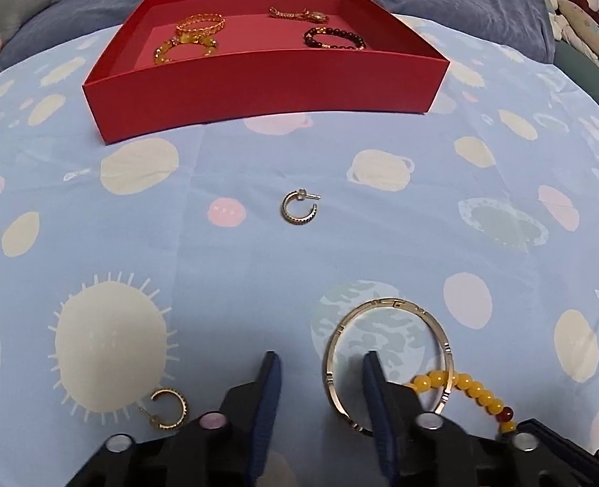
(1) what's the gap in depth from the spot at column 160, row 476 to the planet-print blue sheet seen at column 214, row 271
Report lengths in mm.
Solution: 81 mm
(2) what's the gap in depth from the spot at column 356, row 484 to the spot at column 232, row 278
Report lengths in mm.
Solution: 43 mm
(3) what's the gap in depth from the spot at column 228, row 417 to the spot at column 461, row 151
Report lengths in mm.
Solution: 128 mm
